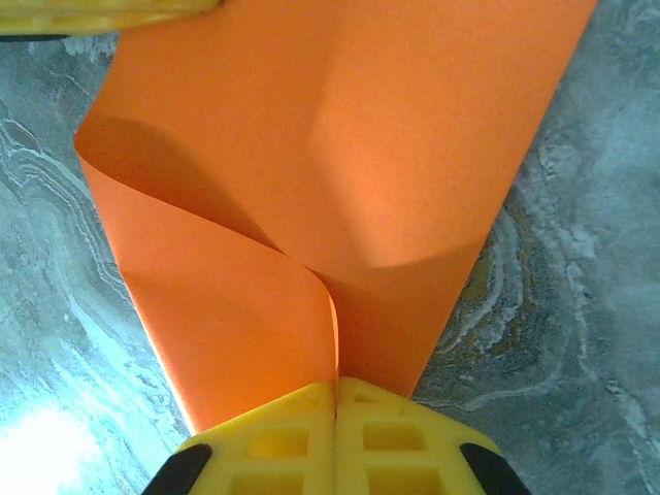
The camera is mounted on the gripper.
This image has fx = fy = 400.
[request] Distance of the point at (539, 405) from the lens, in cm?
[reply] Estimated at 8.0 centimeters.
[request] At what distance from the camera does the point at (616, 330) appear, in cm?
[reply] Around 7.3 centimeters.
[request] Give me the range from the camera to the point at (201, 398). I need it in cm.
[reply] Roughly 10.6 centimeters.
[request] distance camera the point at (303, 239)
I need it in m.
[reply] The depth is 0.090 meters.
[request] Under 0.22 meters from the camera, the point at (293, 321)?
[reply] Yep
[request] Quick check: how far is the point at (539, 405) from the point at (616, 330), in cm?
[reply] It comes to 2.1 centimeters.
